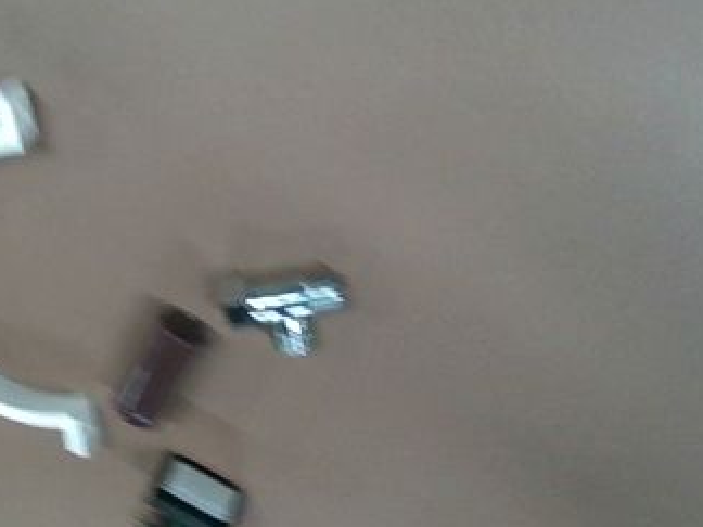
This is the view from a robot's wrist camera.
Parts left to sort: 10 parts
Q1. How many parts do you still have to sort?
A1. I have 10 parts left to sort.

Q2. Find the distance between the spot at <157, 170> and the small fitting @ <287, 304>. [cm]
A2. 9.3

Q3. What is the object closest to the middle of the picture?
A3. It is a shiny, silver T-shaped metal fitting.

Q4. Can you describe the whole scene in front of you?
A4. I see a plain brownish surface with a shiny metal T-shaped piece, a dark reddish-brown cylinder, a curved white piece and a dark green and pale grey object. Another white object is cut off by the left edge. The right side of the surface is empty, and the image is blurred.

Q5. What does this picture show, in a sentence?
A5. It is a blurry view of several small objects scattered on a plain brownish surface.

